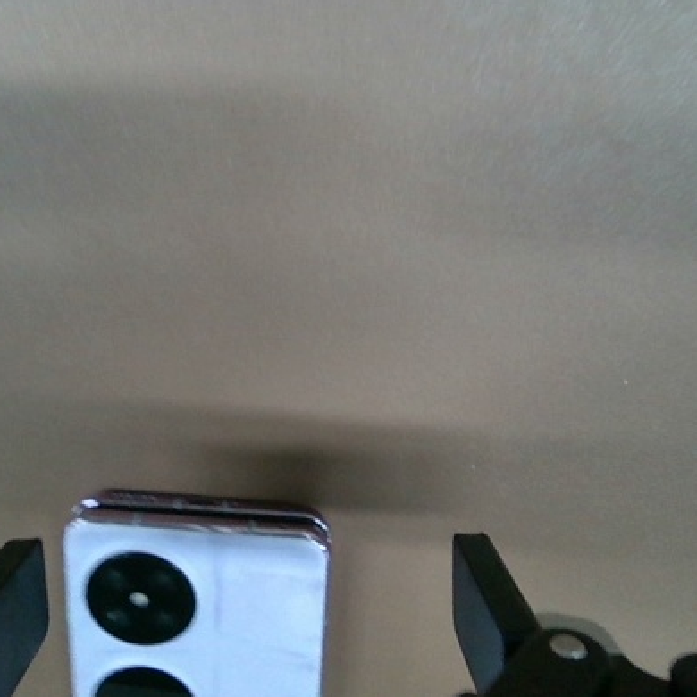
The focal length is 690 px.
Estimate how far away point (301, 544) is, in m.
0.182
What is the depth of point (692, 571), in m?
0.197
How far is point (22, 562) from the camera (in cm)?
13.7
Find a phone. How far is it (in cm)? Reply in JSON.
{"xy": [193, 592], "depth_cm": 18.6}
